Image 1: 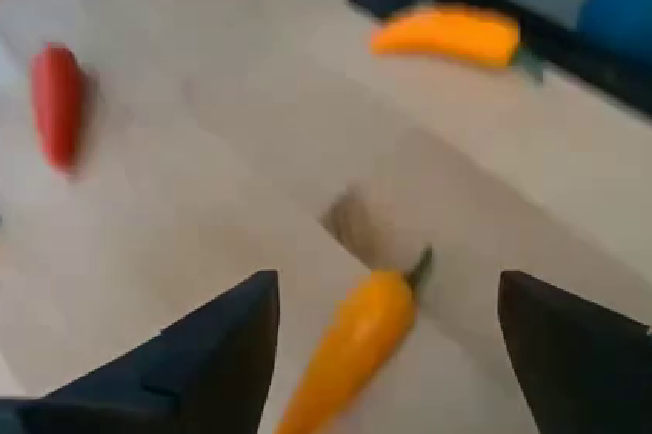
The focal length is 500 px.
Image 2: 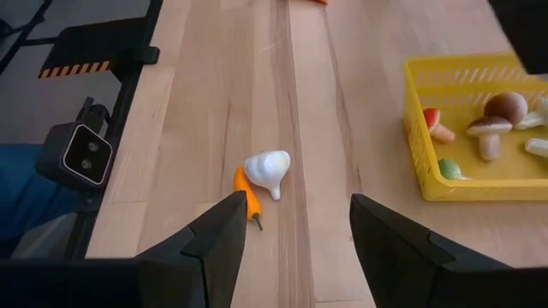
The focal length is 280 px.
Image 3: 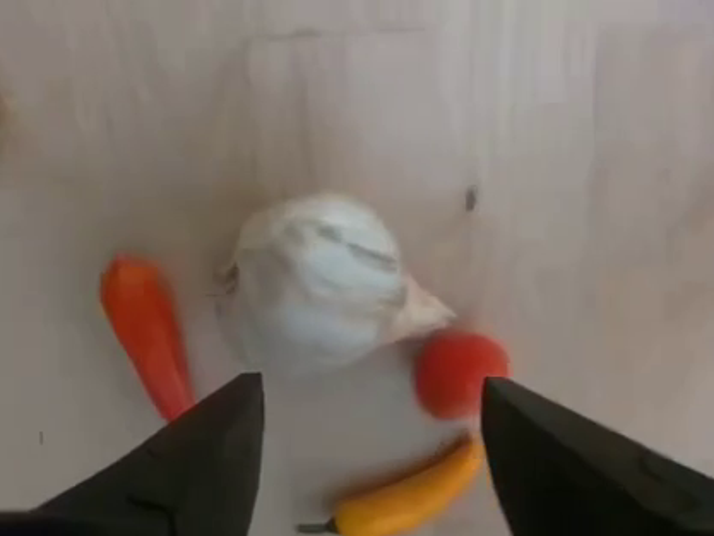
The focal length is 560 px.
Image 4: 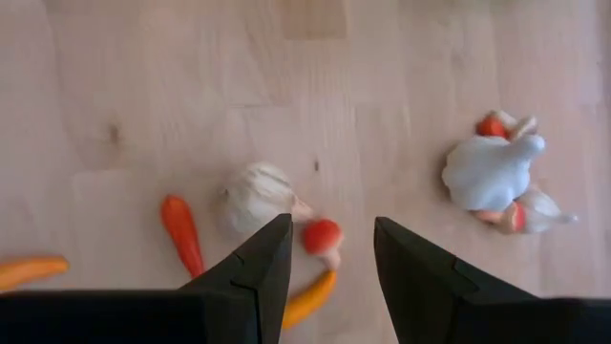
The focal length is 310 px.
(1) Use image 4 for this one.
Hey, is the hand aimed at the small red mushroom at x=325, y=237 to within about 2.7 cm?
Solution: No.
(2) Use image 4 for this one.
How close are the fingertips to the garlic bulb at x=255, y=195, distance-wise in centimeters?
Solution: About 7.3 cm.
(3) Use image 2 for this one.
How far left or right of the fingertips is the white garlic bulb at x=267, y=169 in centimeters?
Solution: 1.7 cm left.
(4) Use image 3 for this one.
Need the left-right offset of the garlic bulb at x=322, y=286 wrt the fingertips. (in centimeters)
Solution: 1.1 cm left.
